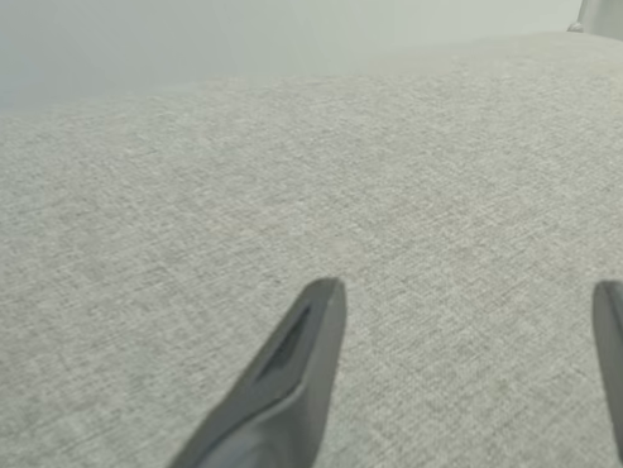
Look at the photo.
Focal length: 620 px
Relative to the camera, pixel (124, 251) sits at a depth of 17.7 cm.
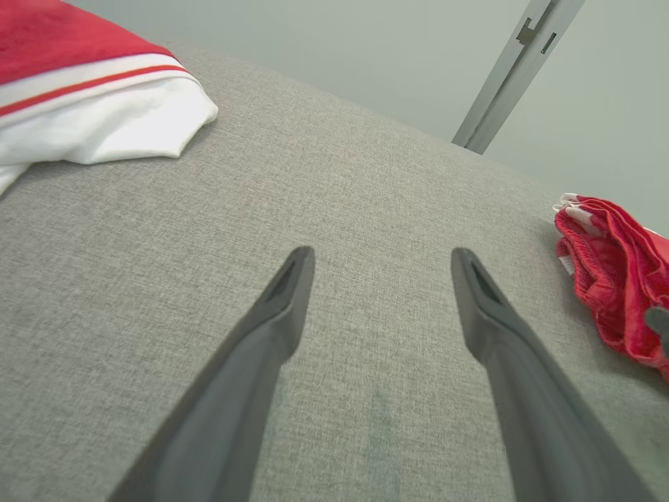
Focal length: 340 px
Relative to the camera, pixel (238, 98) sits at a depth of 29.0 cm.
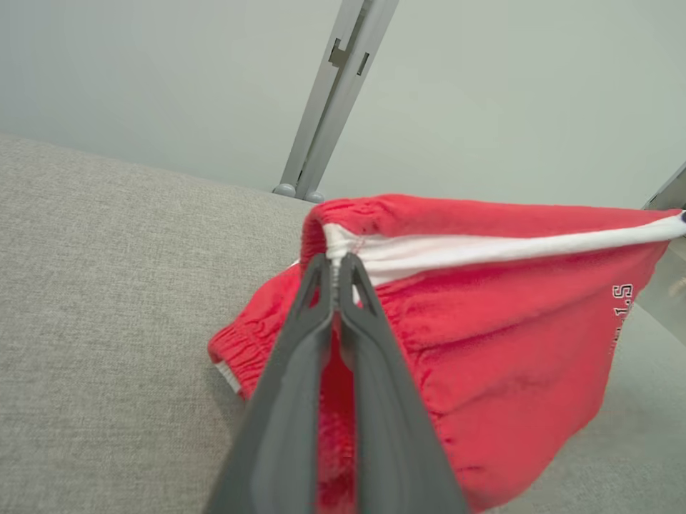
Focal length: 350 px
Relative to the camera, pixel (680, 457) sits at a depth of 28.3 cm.
